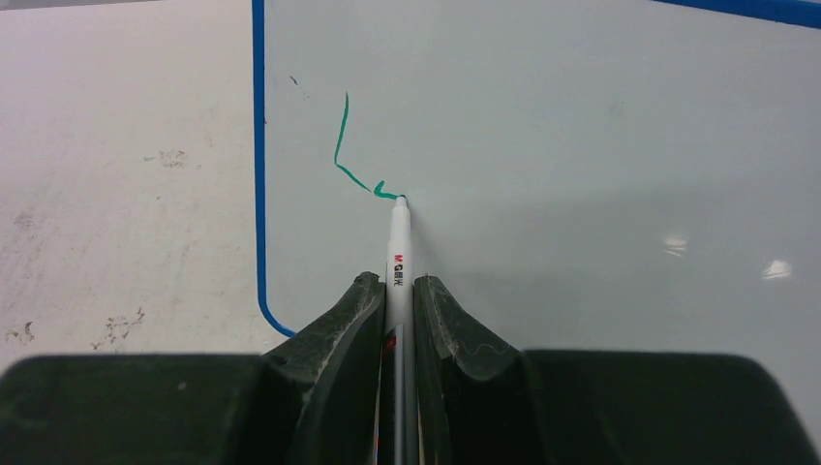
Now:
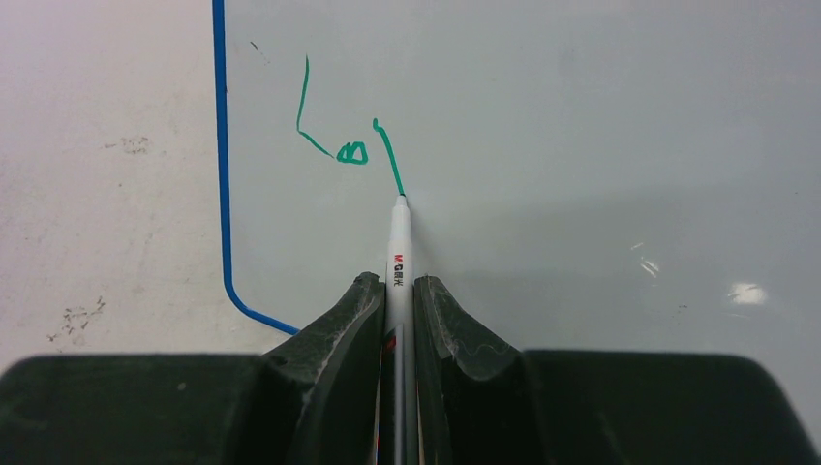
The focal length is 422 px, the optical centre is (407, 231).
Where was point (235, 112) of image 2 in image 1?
[274, 142]
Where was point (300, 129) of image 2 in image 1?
[338, 162]
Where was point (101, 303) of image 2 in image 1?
[141, 314]
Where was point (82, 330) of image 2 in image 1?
[124, 340]
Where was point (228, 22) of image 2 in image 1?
[269, 58]
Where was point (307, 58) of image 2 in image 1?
[347, 96]
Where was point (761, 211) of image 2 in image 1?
[805, 258]
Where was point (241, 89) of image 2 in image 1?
[281, 121]
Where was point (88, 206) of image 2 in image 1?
[128, 218]
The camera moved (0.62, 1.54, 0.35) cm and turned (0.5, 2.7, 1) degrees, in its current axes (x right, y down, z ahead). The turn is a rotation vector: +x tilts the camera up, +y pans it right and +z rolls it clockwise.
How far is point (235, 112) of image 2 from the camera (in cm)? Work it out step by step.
Same point in image 1: (274, 142)
Lens distortion: small
With the camera's turn undone = (274, 142) rotated by (-0.5, -2.7, -1) degrees = (251, 147)
Disparity in y = 147 - 112 = 35 px
Pixels from centre = 147 - 231 = -84 px
Depth = (focal length * move down - pixels from centre * move ahead) / disparity = (422 * 1.54 - (-84) * 0.35) / 35 = (649.88 - (-29.4)) / 35 = 679.28 / 35 = 19.4 cm
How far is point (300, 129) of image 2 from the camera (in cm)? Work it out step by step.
Same point in image 1: (338, 162)
Lens distortion: small
With the camera's turn undone = (338, 162) rotated by (-0.5, -2.7, -1) degrees = (316, 167)
Disparity in y = 167 - 129 = 38 px
Pixels from centre = 167 - 231 = -64 px
Depth = (focal length * move down - pixels from centre * move ahead) / disparity = (422 * 1.54 - (-64) * 0.35) / 38 = (649.88 - (-22.4)) / 38 = 672.28 / 38 = 17.7 cm
